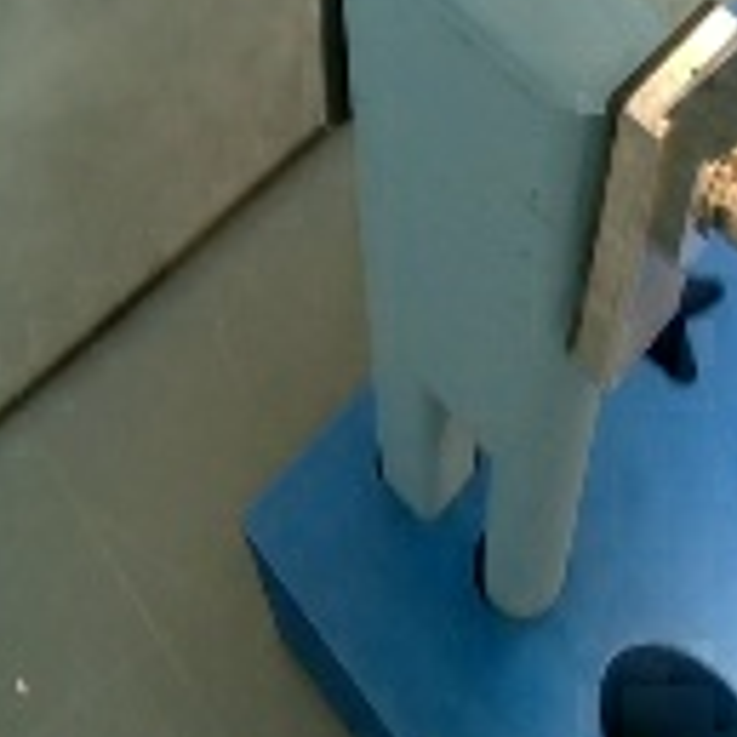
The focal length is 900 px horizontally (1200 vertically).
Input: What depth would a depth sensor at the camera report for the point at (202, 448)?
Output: about 312 millimeters
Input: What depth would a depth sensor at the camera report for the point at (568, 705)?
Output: about 204 millimeters
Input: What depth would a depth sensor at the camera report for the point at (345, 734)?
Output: about 259 millimeters
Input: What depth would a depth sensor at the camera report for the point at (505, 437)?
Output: about 168 millimeters
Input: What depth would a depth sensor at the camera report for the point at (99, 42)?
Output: about 331 millimeters
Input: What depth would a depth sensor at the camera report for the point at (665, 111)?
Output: about 108 millimeters
